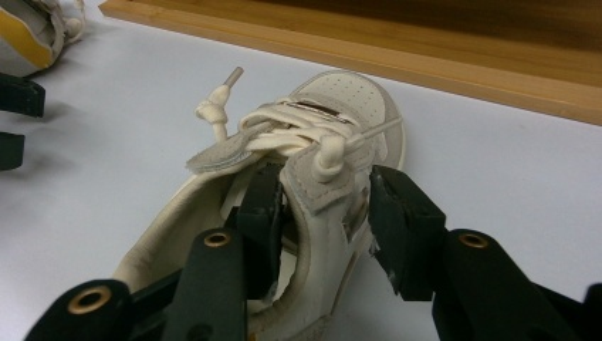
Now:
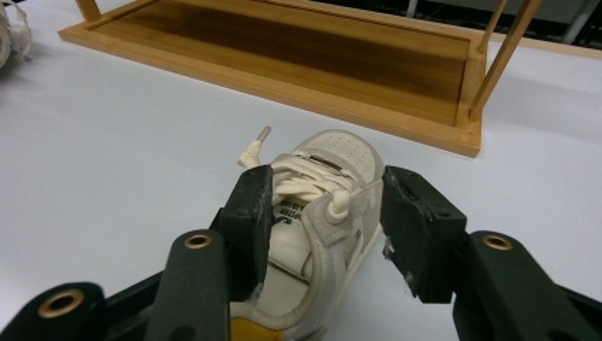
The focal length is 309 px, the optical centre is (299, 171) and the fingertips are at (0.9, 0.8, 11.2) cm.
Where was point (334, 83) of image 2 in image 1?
[436, 41]
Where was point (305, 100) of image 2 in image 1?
[391, 65]
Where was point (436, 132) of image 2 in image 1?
out of view
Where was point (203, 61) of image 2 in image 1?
[260, 26]
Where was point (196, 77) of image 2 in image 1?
[253, 46]
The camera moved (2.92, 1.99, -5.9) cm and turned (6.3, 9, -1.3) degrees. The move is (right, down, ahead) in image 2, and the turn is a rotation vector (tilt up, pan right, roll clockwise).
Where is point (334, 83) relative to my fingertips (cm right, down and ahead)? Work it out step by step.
Match in image 1: (436, 41)
Lens distortion: small
Corrected for the turn = (436, 41) rotated by (-6.3, -9, 1.3) degrees = (380, 87)
Shift in x = 380 - 334 = 46 px
Pixels from centre = 380 - 299 = 81 px
Depth = (focal length * move right - pixels from centre * move ahead) / shift = (309 * 2.92 - 81 * (-5.9)) / 46 = (902.28 - (-477.9)) / 46 = 1380.18 / 46 = 30.0 cm
Right of the camera = (x - centre x) * depth / focal length = (334 - 299) * 30.0 / 309 = 3.4 cm
Down from the camera = (y - centre y) * depth / focal length = (83 - 171) * 30.0 / 309 = -8.5 cm
From the fingertips = (right, down, depth) - fingertips = (3.4, -8.5, 30.0) - (0.9, 0.8, 11.2) = (2.5, -9.3, 18.8) cm
Is that point where the fingertips would close? no
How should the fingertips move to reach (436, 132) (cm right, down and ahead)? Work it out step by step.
Match in image 1: out of view, so can't triangulate
Estimated depth ~ 24.4 cm
Right of the camera = (x - centre x) * depth / focal length = (436 - 299) * 24.4 / 309 = 10.8 cm
Down from the camera = (y - centre y) * depth / focal length = (132 - 171) * 24.4 / 309 = -3.1 cm
From the fingertips = (right, down, depth) - fingertips = (10.8, -3.1, 24.4) - (0.9, 0.8, 11.2) = (9.9, -3.9, 13.2) cm
Is that point where the fingertips would close? no
